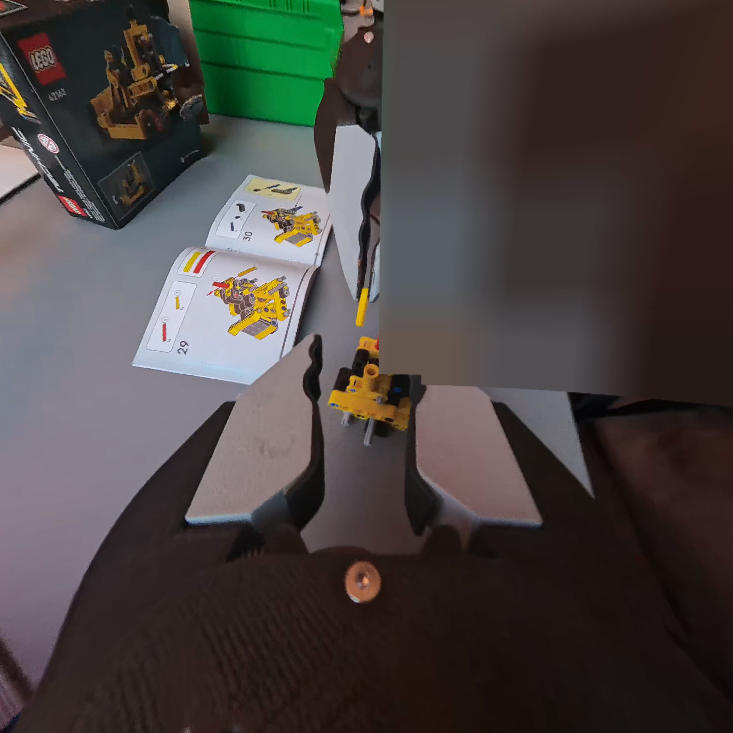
nearer to lens (the open instruction booklet at (238, 301) / the yellow axle at (362, 307)): The yellow axle
depth to the spot at (152, 460): 175 mm
distance from camera to the lego box at (99, 99): 219 mm
